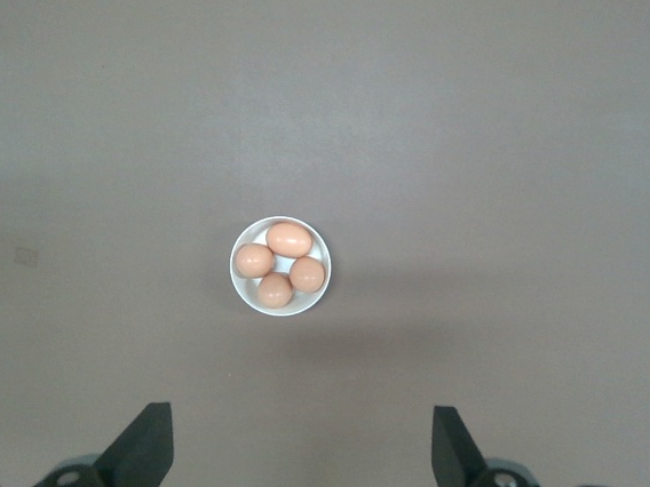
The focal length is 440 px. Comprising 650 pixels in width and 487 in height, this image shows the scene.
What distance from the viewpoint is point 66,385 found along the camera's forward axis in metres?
0.60

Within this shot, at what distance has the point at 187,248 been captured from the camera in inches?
22.55

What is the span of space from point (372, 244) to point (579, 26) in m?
0.36

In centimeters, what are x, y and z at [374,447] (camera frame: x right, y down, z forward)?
(6.8, 28.0, 59.5)

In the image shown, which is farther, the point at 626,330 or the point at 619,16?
the point at 626,330

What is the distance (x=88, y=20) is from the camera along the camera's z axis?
1.788 feet

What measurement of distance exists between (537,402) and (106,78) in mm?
695

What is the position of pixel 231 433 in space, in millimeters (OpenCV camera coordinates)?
(-127, 260, 599)

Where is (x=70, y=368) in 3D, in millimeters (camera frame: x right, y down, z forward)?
(-342, 169, 595)

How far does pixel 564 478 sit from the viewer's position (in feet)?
1.94

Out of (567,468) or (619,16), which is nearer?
(619,16)

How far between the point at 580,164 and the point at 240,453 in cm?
58.7

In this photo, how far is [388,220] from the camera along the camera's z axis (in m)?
0.56

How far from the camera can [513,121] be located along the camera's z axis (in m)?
0.54

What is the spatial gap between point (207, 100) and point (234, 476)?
0.50 meters

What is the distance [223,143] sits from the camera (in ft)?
1.83

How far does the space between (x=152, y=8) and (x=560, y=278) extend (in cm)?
60.9

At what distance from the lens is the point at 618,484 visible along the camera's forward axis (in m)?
0.59

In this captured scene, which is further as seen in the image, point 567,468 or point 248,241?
point 567,468

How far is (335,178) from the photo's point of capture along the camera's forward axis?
55.8cm

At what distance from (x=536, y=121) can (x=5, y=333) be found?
2.429 ft
